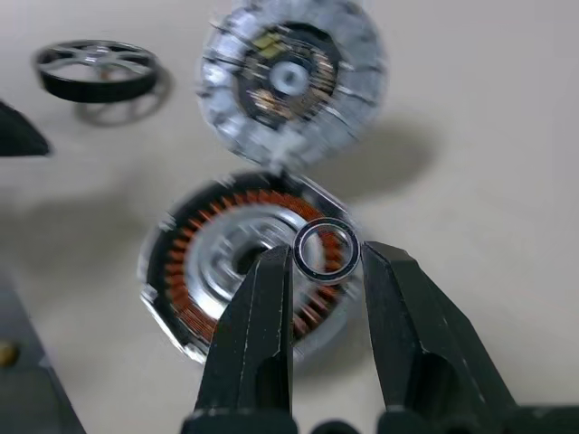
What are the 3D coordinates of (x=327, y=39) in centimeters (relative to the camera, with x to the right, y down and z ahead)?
(1.9, -8.3, 16.4)

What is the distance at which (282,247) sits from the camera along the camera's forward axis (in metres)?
0.097

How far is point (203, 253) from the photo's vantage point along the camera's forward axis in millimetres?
157

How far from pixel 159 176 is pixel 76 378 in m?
0.114

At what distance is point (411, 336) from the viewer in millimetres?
65

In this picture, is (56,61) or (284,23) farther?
(56,61)

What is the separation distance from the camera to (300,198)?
0.546 feet

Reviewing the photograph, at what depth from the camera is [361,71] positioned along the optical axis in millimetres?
163

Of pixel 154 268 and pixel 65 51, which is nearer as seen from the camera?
pixel 154 268

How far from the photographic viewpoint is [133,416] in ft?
0.465

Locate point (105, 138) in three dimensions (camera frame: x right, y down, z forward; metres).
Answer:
(-0.125, -0.055, 0.243)

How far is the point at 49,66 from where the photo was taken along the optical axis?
24.9cm

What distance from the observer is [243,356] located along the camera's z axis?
2.42 inches

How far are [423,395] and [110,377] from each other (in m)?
0.137

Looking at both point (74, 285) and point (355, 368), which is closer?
point (355, 368)

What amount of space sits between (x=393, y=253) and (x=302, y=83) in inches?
4.27

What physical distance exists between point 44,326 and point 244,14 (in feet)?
0.577
